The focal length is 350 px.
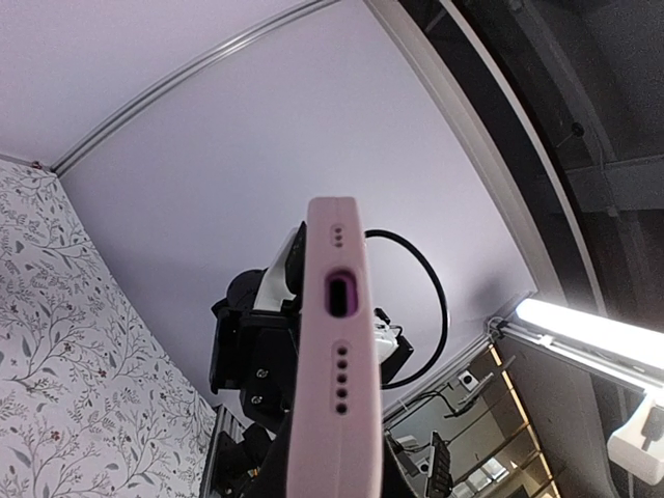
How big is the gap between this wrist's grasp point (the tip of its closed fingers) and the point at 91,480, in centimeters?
42.0

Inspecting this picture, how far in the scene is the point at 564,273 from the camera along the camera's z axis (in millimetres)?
2521

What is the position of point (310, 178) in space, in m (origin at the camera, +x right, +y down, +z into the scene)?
(-0.043, -0.155, 0.834)

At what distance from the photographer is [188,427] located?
0.60 m

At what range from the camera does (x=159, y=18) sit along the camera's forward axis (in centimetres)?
52.1

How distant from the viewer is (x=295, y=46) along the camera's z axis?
0.81 m

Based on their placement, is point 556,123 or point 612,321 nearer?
point 612,321

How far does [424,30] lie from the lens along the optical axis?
2.36 m

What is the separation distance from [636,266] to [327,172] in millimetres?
2501

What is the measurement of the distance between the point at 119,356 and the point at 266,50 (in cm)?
77.4

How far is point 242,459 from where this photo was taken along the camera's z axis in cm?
63.4

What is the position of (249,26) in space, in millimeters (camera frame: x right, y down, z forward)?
(-199, -548, 761)

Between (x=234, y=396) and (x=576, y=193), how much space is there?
8.359ft

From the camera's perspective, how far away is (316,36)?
0.82 metres

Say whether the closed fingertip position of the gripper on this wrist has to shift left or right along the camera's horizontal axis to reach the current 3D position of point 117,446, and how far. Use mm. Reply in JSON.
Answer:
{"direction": "left", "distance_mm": 299}

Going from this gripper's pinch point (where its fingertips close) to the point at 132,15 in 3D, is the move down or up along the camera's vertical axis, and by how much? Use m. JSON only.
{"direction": "up", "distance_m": 0.452}

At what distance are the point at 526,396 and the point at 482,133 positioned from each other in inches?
138.11

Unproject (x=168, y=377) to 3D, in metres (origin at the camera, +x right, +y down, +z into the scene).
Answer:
(-0.342, 0.284, 0.668)

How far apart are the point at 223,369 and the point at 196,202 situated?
64.3 cm

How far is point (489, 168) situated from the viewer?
2486mm

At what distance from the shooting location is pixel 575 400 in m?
2.98

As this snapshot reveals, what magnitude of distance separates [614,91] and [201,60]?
2.38 metres

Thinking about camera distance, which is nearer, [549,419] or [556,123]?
[556,123]

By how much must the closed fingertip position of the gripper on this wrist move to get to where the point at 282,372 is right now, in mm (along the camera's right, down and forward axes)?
(-28, 26, 108)

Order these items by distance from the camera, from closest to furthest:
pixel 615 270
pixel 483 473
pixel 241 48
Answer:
1. pixel 241 48
2. pixel 615 270
3. pixel 483 473

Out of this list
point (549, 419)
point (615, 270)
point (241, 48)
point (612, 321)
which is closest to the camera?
point (612, 321)
